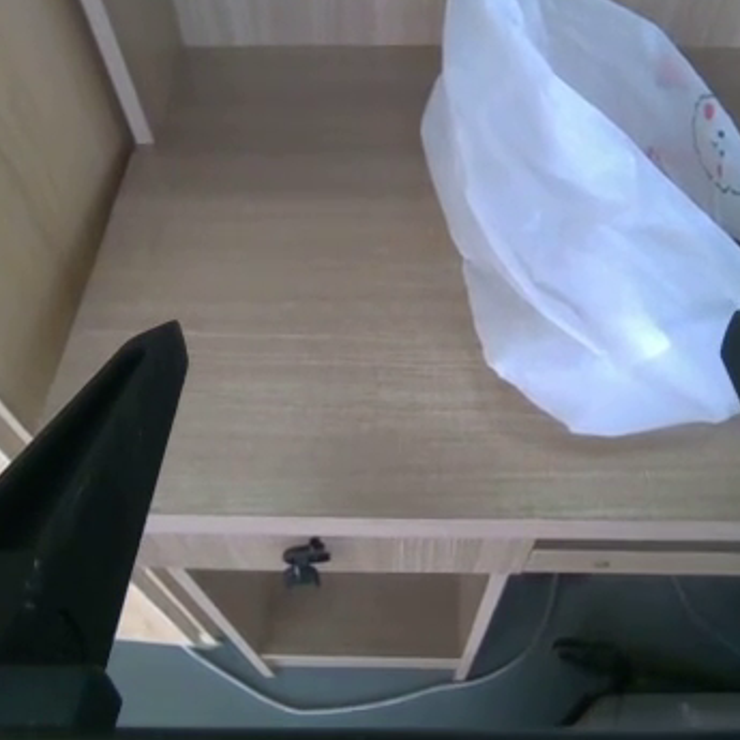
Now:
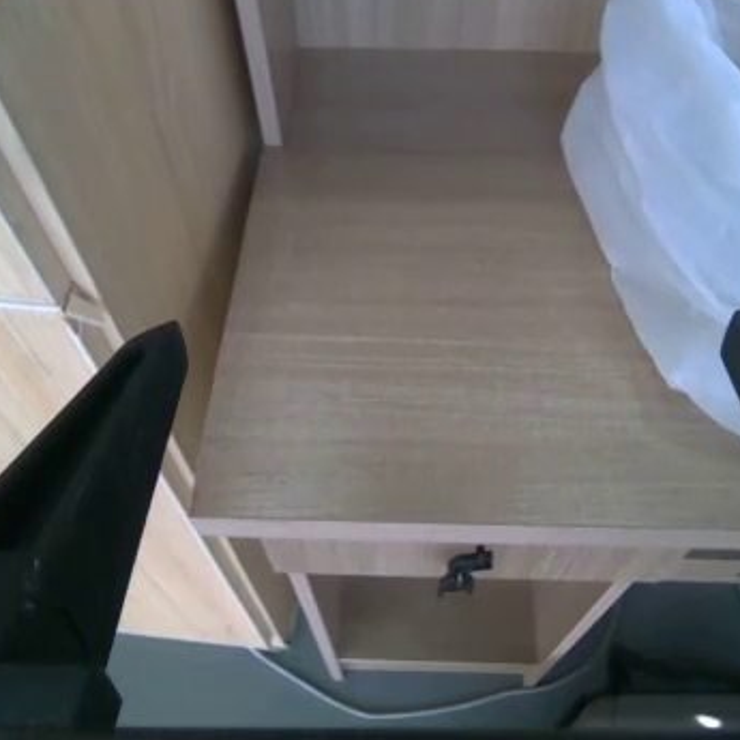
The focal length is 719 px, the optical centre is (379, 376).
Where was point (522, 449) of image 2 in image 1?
[352, 441]
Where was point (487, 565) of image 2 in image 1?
[324, 557]
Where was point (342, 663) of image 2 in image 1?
[266, 660]
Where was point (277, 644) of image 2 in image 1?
[207, 641]
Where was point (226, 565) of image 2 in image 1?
hidden
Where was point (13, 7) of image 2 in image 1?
out of view
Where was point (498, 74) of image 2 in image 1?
[379, 70]
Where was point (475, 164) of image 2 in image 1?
[343, 160]
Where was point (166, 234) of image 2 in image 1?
[3, 233]
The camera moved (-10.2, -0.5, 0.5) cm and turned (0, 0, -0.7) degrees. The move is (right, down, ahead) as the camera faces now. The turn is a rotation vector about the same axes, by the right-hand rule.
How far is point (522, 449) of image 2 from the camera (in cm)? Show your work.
Same point in image 1: (352, 441)
Lens distortion: small
Corrected for the turn = (352, 441) rotated by (0, 0, 0.7) degrees = (351, 441)
Parallax in x = 351 - 522 = -171 px
Pixels from centre = 351 - 379 = -28 px
Depth = (focal length × move right - pixels from centre × move ahead) / parallax = (719 × (-10.2) - (-28) × 0.5) / (-171) = (-7333.8 - (-14)) / (-171) = -7319.8 / (-171) = 42.8 cm
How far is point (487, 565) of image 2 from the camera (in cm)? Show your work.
Same point in image 1: (324, 557)
Lens distortion: small
Corrected for the turn = (324, 557) rotated by (0, 0, 0.7) degrees = (322, 556)
Parallax in x = 322 - 487 = -165 px
Pixels from centre = 322 - 379 = -57 px
Depth = (focal length × move right - pixels from centre × move ahead) / parallax = (719 × (-10.2) - (-57) × 0.5) / (-165) = (-7333.8 - (-28.5)) / (-165) = -7305.3 / (-165) = 44.3 cm
